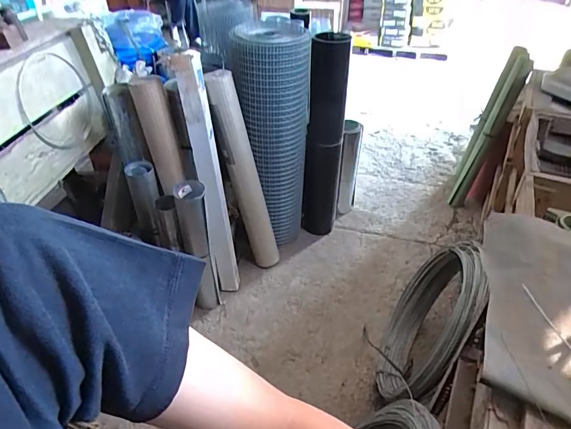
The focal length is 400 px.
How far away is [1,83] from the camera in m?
1.35

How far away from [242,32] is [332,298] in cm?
126.1

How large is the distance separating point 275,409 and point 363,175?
246.7cm

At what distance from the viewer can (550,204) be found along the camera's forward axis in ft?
3.97

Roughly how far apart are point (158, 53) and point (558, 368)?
205.5 cm

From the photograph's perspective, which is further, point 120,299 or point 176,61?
point 176,61

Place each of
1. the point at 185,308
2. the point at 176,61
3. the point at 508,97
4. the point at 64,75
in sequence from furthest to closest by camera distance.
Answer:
the point at 508,97 > the point at 64,75 > the point at 176,61 > the point at 185,308

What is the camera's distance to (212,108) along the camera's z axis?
1635 mm

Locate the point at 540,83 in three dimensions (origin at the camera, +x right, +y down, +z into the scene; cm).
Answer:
(103.1, -52.7, 163.3)

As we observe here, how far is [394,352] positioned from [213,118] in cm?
121.4

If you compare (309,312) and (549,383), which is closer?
(549,383)

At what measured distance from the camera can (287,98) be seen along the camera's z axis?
166.1 centimetres

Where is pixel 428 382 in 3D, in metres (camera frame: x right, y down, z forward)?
(0.418, 0.491, 1.179)

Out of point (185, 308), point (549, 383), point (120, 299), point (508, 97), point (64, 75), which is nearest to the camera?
point (120, 299)

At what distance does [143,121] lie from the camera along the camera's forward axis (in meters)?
1.57

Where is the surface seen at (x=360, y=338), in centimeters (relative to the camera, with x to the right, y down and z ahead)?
(31.2, 51.6, 167.5)

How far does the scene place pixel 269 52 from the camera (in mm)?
1524

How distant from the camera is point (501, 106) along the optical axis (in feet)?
6.63

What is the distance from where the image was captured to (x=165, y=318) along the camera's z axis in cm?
25.8

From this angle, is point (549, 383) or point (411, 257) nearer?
point (549, 383)

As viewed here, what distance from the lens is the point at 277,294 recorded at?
1.87 m

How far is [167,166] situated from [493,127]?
1680mm

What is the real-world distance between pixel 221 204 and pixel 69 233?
1503mm
